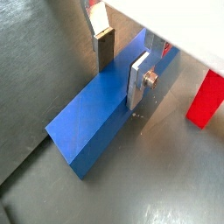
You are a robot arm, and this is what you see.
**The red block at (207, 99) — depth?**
Approximately 5.0 inches

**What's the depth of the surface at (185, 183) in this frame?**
Approximately 5.0 inches

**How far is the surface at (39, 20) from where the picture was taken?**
Approximately 5.9 inches

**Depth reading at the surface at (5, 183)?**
Approximately 5.5 inches

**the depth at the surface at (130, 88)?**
Approximately 5.4 inches

